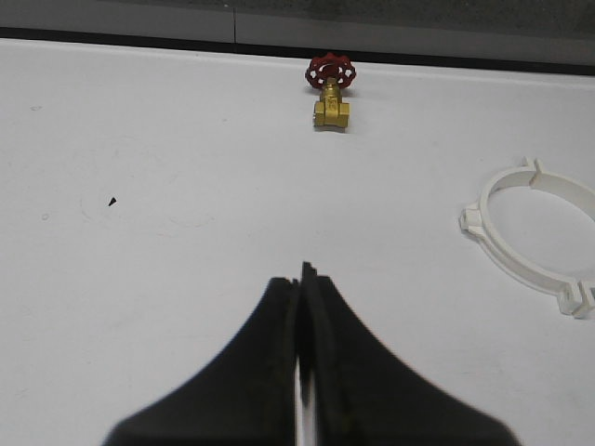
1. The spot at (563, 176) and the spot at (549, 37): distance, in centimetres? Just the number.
19.6
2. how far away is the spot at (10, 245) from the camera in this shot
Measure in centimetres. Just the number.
35.3
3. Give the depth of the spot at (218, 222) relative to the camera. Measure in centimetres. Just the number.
38.1
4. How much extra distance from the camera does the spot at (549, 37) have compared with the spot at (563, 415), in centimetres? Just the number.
21.6
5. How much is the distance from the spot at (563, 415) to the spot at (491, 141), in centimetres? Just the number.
26.5
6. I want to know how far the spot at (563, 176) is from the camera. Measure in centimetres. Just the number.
41.7
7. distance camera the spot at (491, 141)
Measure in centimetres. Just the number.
47.0
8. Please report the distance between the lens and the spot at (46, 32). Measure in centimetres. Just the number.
52.7
